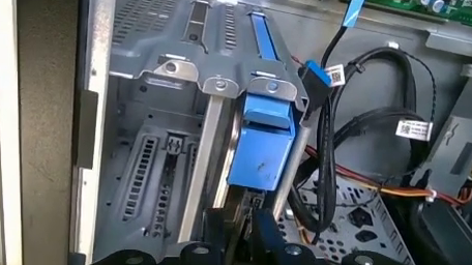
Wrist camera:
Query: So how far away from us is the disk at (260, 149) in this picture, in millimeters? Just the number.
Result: 157
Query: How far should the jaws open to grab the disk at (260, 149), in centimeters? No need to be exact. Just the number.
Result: 2
